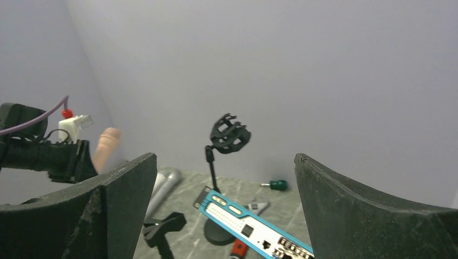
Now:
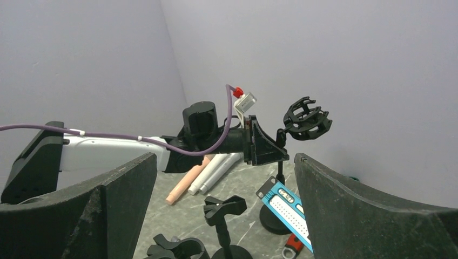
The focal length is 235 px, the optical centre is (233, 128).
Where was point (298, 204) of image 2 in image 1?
[231, 206]
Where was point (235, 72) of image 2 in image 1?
[164, 97]
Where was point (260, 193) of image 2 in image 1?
[196, 204]
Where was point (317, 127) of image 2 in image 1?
[239, 140]
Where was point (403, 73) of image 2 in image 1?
[303, 86]
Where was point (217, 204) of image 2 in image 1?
[156, 224]
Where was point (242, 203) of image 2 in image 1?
[181, 218]
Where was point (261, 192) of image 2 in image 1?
[197, 202]
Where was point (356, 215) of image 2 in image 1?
on the gripper
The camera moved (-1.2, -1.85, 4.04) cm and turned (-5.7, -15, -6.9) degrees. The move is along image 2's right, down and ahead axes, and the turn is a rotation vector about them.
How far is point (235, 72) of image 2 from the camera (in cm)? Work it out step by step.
Same point in image 1: (164, 97)
Lens distortion: small
With the camera's turn undone = (164, 97) rotated by (5.7, 15, 6.9) degrees = (232, 70)
Disparity in x = 232 - 235 = -3 px, too small to triangulate
Estimated depth ~ 81.5 cm
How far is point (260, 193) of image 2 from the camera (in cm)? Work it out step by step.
Same point in image 1: (196, 204)
Lens distortion: small
With the camera's turn undone = (196, 204) rotated by (5.7, 15, 6.9) degrees = (251, 177)
Disparity in y = 177 - 193 = -16 px
Pixels from centre = 177 - 128 = 49 px
Depth = (focal length * move down - pixels from centre * move ahead) / disparity = (235 * (-1.85) - 49 * 4.04) / (-16) = (-434.75 - 197.96) / (-16) = -632.71 / (-16) = 39.5 cm
